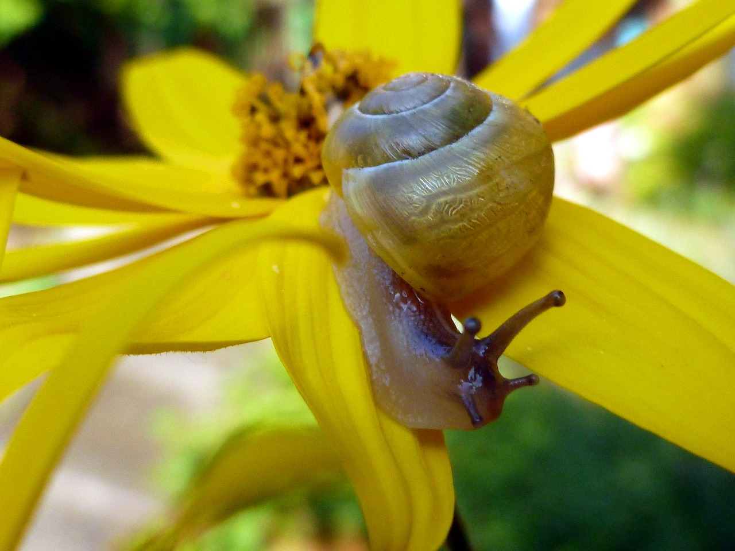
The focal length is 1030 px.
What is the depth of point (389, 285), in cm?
6.1
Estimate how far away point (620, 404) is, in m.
0.055
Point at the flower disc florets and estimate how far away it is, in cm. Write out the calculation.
Position in the image: (298, 119)
Opposite edges: (243, 185), (360, 53)
Size in pixels = sqrt((360 - 243)^2 + (185 - 53)^2) = 176 px
Real size ≈ 1.2 cm
Distance from the camera = focal length * real size / size in pixels = 1030 * 1.2 / 176 = 7.0 cm
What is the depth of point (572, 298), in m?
0.059
